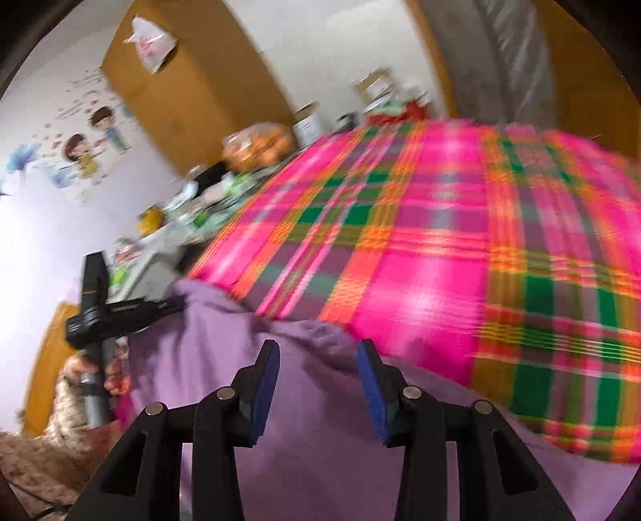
State how much farther from the camera point (152, 229) is than point (458, 154). Measure in inches. Roughly is fine.
39 in
From the camera's point of view, which is nearer: point (383, 121) or point (176, 253)?
Point (383, 121)
Taking point (154, 348) as the reference, how far behind it is point (196, 118) in depth in inches? Roughly is fine.
29 in
Estimate depth: point (204, 156). Measure in inches. Roughly is fine.
49 in
Please determine how far apart point (154, 348) and point (204, 156) are. Measure in inches. Roughly is fine.
54 in
How far is point (458, 154) away from point (196, 118) in inches? Roughly is fine.
53 in
Calculate the distance from point (152, 229) to point (176, 253). Measure in inches. Roughly is fine.
9 in
